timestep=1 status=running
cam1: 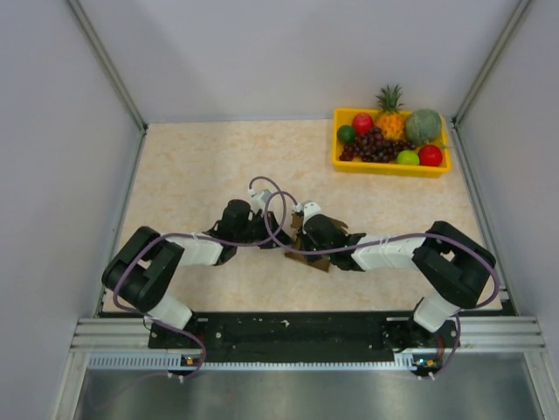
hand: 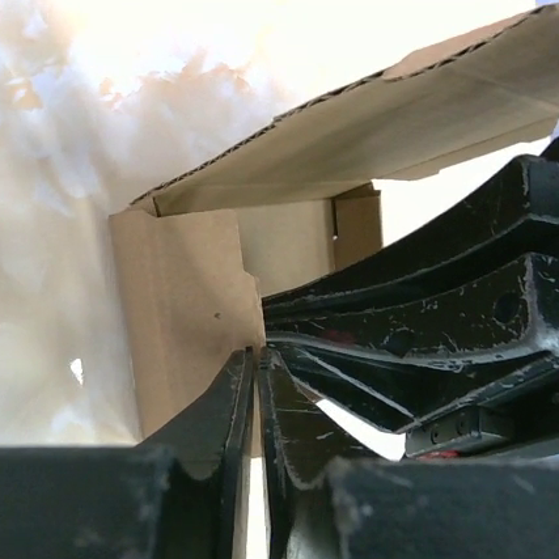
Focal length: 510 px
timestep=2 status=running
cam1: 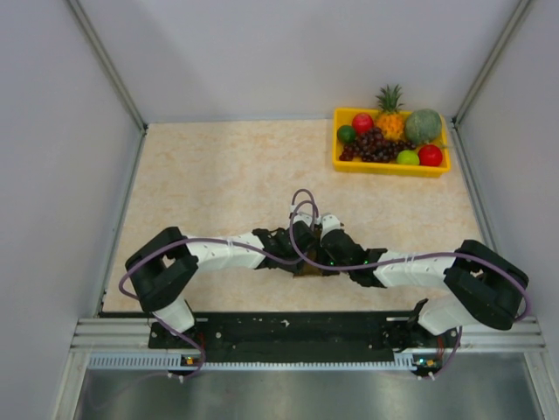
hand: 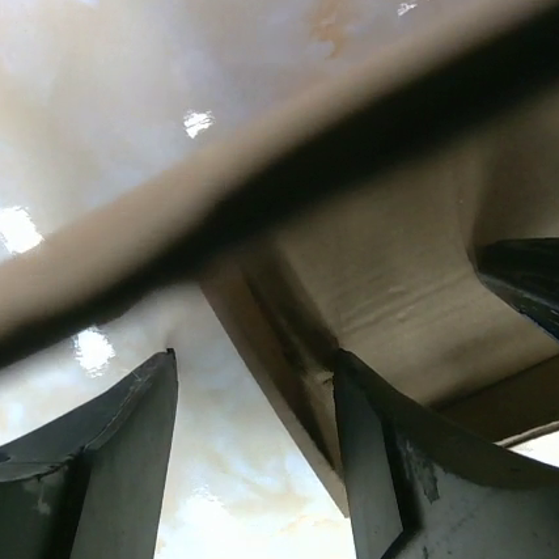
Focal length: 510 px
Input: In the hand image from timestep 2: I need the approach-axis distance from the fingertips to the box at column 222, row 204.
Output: The box at column 222, row 204 is 1.0 in ahead.
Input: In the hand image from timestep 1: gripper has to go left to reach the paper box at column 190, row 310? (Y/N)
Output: Y
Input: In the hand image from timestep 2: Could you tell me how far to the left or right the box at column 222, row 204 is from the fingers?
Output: 0.4 in to the left, approximately.
